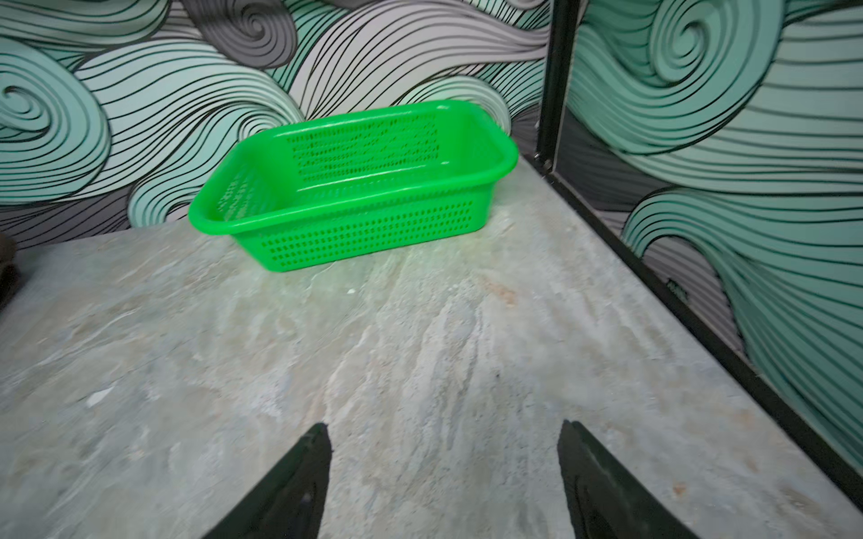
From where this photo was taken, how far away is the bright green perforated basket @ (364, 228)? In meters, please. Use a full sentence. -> Measured from the camera, the bright green perforated basket @ (364, 228) is 0.355m away.
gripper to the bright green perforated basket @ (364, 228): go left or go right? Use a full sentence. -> Relative to the gripper, the bright green perforated basket @ (364, 228) is on the left.
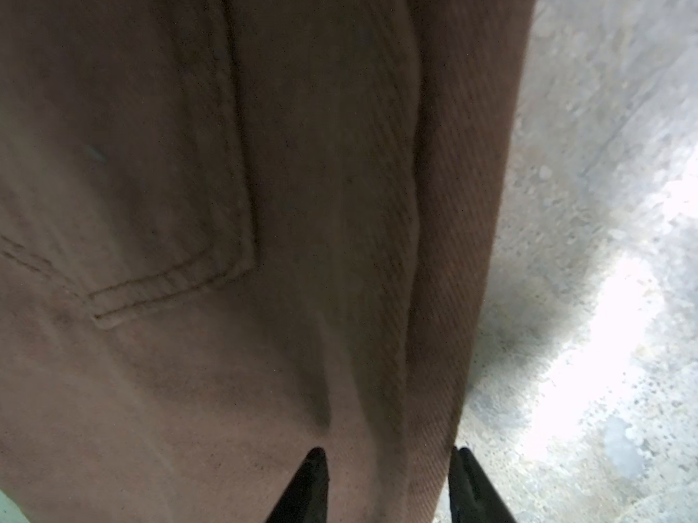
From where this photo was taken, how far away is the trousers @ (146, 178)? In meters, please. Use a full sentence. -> Measured from the camera, the trousers @ (146, 178) is 0.079m away.
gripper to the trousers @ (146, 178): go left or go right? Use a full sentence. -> Relative to the gripper, the trousers @ (146, 178) is on the left.
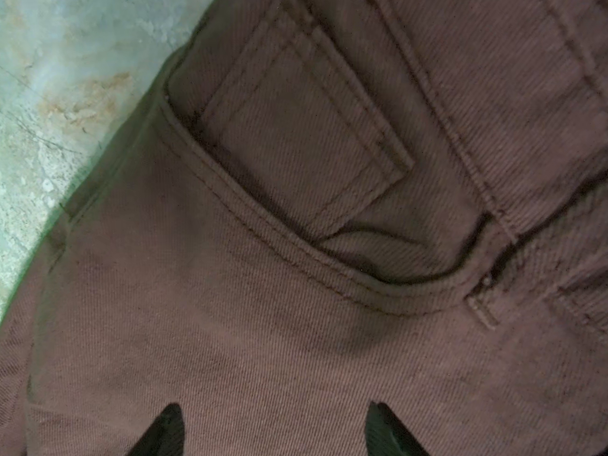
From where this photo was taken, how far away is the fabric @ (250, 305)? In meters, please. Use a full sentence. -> Measured from the camera, the fabric @ (250, 305) is 0.128m away.
